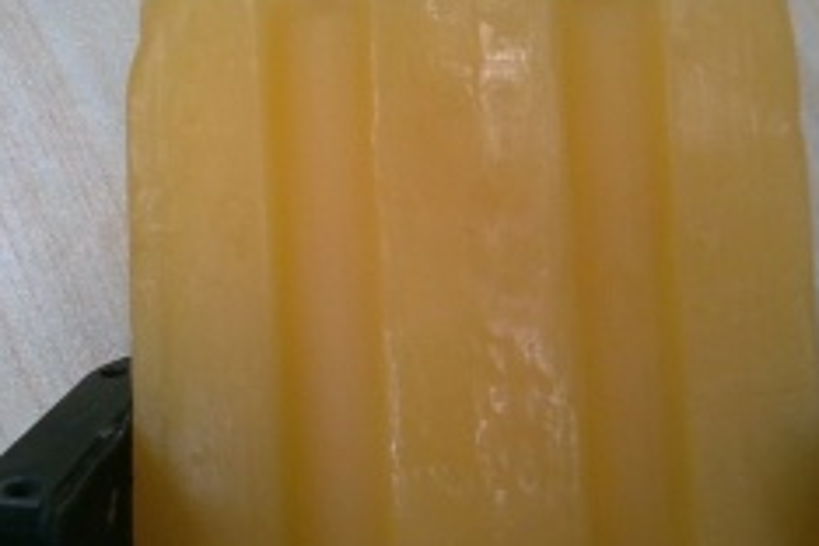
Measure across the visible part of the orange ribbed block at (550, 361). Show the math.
Physical size ≈ 6.5 cm
Edge pixels: (135, 372), (817, 355)
Size in the image = √((817 - 135)² + (372 - 355)²) = 682 px
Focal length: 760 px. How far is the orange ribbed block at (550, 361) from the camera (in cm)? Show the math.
Depth = focal length · physical size / size in the image = 760 · 6.5 / 682 = 7.2 cm
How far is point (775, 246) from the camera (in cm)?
8.3
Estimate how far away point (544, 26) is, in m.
0.081
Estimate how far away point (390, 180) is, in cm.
8.2
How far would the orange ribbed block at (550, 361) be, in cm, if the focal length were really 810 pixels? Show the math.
Depth = focal length · physical size / size in the image = 810 · 6.5 / 682 = 7.7 cm
